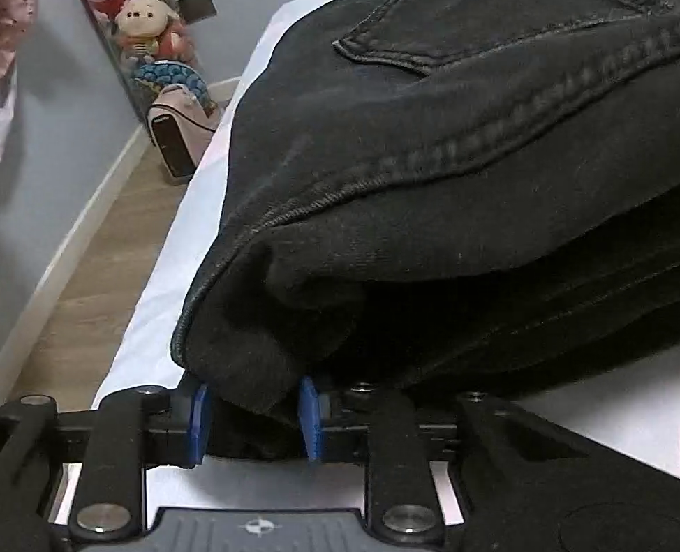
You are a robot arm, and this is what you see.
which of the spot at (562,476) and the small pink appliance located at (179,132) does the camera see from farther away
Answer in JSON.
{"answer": "small pink appliance located at (179,132)"}
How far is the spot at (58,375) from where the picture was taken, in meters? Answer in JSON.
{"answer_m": 0.973}
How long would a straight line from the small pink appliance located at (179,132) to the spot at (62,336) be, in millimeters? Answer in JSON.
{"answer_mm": 597}
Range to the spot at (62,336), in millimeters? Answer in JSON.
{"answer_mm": 1058}
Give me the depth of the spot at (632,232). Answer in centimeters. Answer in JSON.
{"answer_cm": 13.6}
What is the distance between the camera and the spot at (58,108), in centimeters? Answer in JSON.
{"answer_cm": 120.6}
